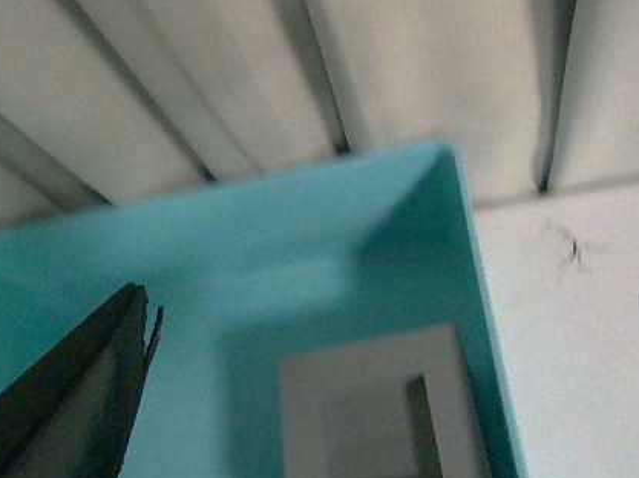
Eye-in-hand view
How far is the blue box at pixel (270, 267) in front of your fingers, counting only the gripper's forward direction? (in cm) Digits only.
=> 25.1
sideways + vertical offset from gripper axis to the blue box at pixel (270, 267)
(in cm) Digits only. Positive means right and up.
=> -4.4, -21.2
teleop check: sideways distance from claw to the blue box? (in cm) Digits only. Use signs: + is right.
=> -4.4
